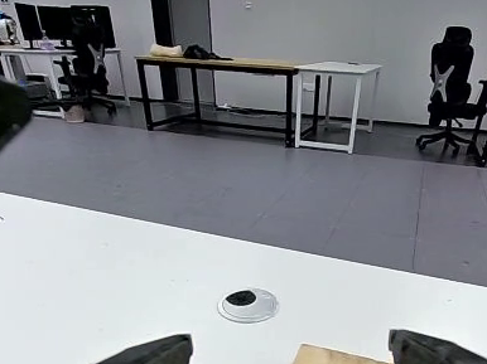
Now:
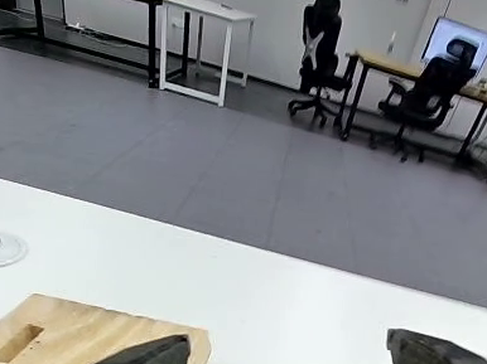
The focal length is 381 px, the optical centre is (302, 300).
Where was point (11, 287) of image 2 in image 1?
[280, 342]
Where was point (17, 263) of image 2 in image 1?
[275, 316]
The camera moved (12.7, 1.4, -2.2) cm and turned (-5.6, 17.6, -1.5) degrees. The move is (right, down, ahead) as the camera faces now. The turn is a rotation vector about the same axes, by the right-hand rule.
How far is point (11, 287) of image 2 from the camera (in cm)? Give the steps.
In image 1: (280, 342)
Lens distortion: small
Corrected for the turn = (280, 342) rotated by (5.6, -17.6, 1.5) degrees = (156, 304)
Parallax in x = 156 − 11 = 145 px
Pixels from centre = 156 − 302 = -146 px
Depth = (focal length × move right − pixels from centre × move ahead) / parallax = (381 × 12.7 − (-146) × (-2.2)) / 145 = (4838.7 − 321.2) / 145 = 4517.5 / 145 = 31.2 cm
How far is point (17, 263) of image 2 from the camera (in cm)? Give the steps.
In image 1: (275, 316)
Lens distortion: small
Corrected for the turn = (275, 316) rotated by (5.6, -17.6, 1.5) degrees = (151, 276)
Parallax in x = 151 − 17 = 134 px
Pixels from centre = 151 − 302 = -151 px
Depth = (focal length × move right − pixels from centre × move ahead) / parallax = (381 × 12.7 − (-151) × (-2.2)) / 134 = (4838.7 − 332.2) / 134 = 4506.5 / 134 = 33.6 cm
